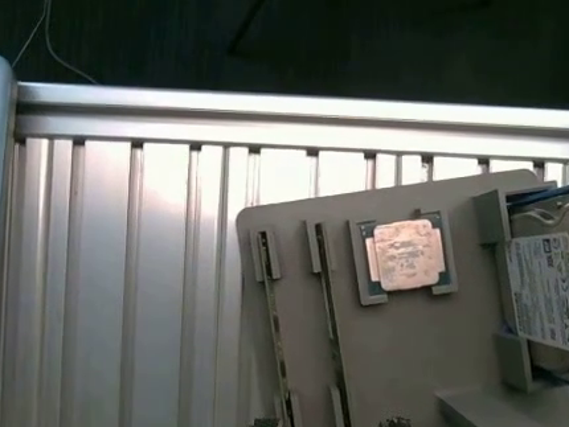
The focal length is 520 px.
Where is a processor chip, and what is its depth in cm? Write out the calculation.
Pixel: (409, 245)
Opposite edges: (374, 259), (443, 250)
Size in the image = sqrt((443 - 374)**2 + (259 - 250)**2) = 70 px
Actual size ~ 4.5 cm
Distance = focal length * actual size / size in the image = 520 * 4.5 / 70 = 33.4 cm
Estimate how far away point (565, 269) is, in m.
0.263
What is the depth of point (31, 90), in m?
0.352
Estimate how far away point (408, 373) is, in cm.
34.8
